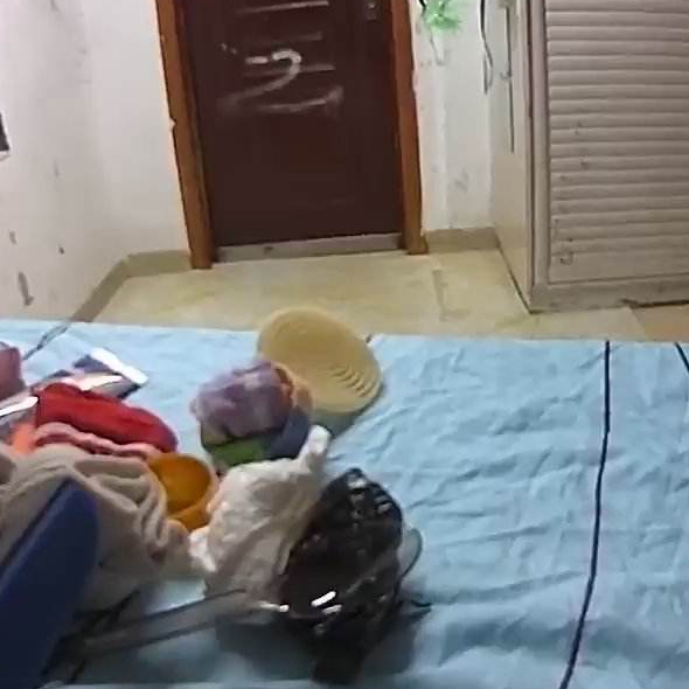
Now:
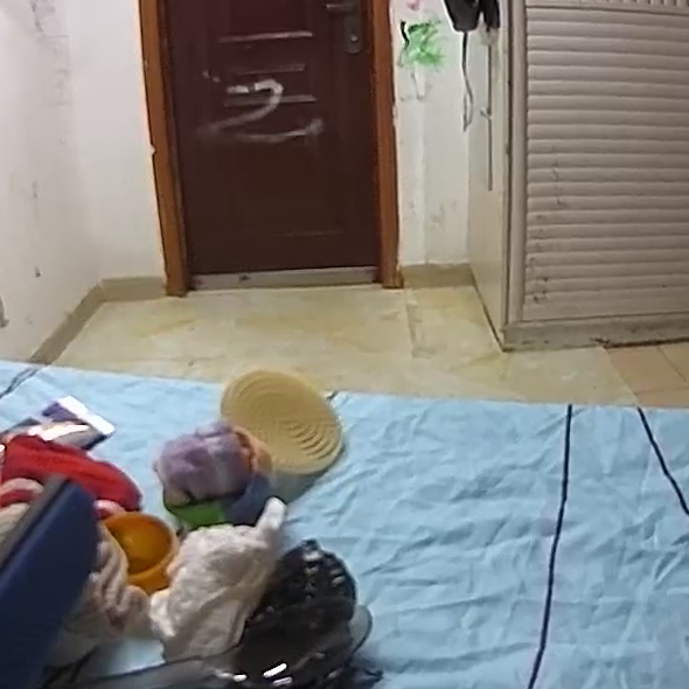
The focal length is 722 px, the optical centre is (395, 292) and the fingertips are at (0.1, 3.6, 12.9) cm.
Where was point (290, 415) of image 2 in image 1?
[327, 354]
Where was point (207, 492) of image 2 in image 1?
[246, 429]
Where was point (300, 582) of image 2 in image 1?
[346, 509]
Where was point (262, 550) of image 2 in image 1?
[306, 477]
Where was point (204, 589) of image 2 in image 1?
[248, 520]
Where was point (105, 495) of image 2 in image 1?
[142, 438]
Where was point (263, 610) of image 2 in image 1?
[308, 539]
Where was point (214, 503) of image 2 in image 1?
[253, 441]
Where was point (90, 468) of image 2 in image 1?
[126, 414]
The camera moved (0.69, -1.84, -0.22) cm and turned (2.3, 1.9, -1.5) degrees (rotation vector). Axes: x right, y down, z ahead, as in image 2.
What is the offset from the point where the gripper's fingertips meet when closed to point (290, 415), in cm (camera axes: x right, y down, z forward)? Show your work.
Same point in image 1: (327, 354)
Lens distortion: small
Corrected for the turn = (327, 354) rotated by (-2.3, -1.9, 1.5) degrees = (300, 381)
Disparity in y = 381 − 415 = -34 px
Pixels from centre = 381 − 292 = 89 px
Depth = (focal length × move down − pixels from centre × move ahead) / disparity = (722 × (-1.84) − 89 × (-0.22)) / (-34) = (-1328.48 − (-19.58)) / (-34) = -1308.9 / (-34) = 38.5 cm
Right of the camera ≈ -5.7 cm
Down from the camera ≈ 6.7 cm
Offset = (right, down, depth) − fingertips = (-5.7, 6.7, 38.5) − (0.1, 3.6, 12.9) = (-5.8, 3.1, 25.6) cm
Between the fingers? no
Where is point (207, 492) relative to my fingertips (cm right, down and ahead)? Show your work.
Same point in image 1: (246, 429)
Lens distortion: too large to triangulate
Depth ≈ 30.2 cm
Right of the camera ≈ -8.3 cm
Down from the camera ≈ 8.8 cm
Offset = (right, down, depth) − fingertips = (-8.3, 8.8, 30.2) − (0.1, 3.6, 12.9) = (-8.4, 5.2, 17.3) cm
Between the fingers? no
